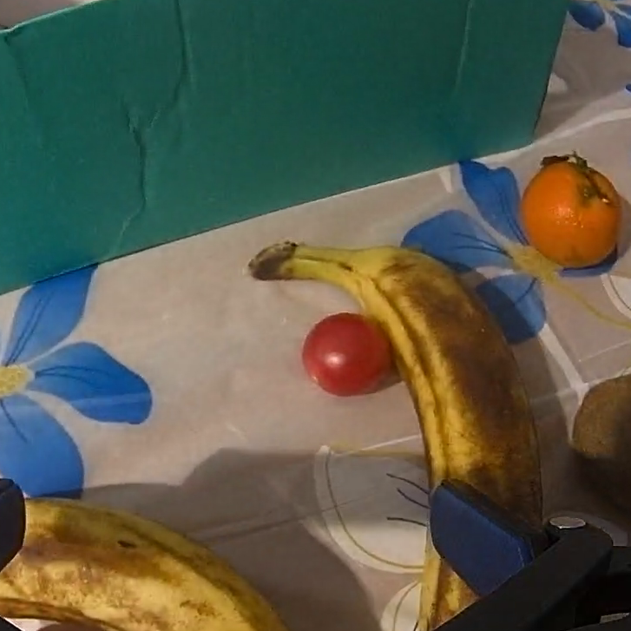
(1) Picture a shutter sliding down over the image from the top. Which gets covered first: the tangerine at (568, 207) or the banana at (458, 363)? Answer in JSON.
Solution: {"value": "the tangerine"}
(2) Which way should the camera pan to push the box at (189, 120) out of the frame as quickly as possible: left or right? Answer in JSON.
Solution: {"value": "right"}
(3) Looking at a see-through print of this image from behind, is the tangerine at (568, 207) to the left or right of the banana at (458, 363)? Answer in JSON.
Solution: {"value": "left"}
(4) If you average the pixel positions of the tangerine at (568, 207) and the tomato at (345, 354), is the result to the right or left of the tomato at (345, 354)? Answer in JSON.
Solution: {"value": "right"}
